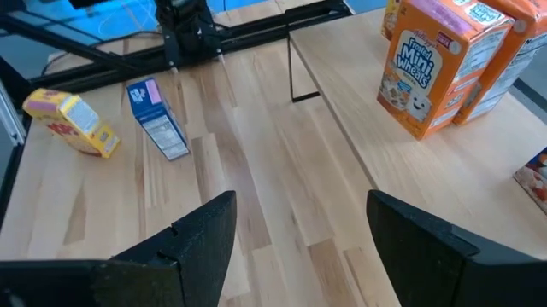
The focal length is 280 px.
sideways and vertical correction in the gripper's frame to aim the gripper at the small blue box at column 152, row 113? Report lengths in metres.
Left by 0.191 metres / down by 0.029 metres

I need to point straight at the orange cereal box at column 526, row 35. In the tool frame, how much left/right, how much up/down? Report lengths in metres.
Right by 0.175 metres / up by 0.067 metres

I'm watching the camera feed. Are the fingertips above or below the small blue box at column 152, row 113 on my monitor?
Below

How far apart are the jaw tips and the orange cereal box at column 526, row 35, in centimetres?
Around 22.7 centimetres

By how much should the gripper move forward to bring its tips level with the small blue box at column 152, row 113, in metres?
Around 0.293 metres

